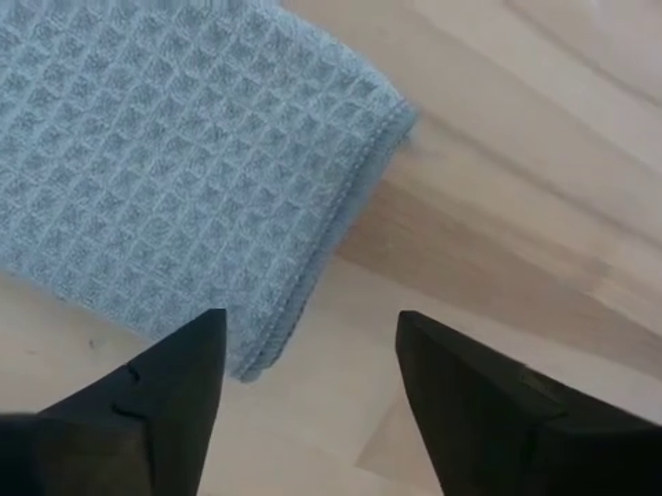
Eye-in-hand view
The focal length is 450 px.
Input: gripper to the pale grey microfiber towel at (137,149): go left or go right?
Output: Left
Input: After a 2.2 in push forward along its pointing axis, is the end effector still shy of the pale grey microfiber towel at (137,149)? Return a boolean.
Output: False
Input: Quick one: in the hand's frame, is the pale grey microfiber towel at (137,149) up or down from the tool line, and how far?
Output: Up 1.5 in
